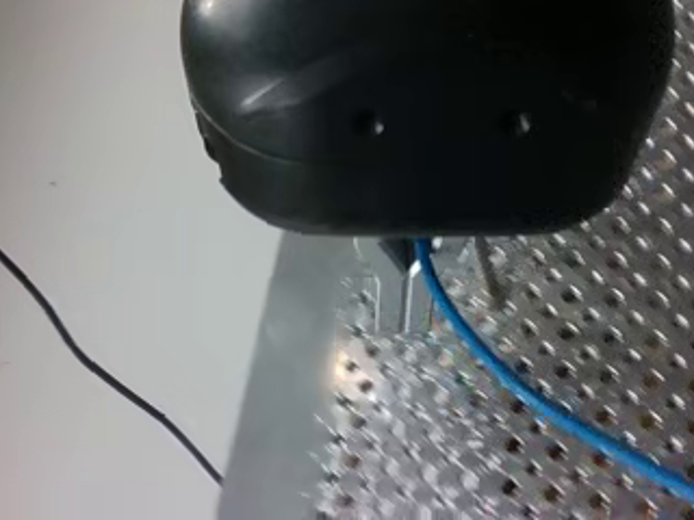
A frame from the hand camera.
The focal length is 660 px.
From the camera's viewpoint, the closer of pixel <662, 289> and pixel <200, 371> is pixel <662, 289>.
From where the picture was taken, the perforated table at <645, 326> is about 323 millimeters away.
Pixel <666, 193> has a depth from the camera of 343 millimeters.
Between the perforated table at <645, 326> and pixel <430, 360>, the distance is 107 millimeters.
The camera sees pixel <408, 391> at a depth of 348 millimeters.
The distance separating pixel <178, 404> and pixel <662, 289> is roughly 278 millimeters.
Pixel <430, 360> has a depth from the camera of 349 millimeters.
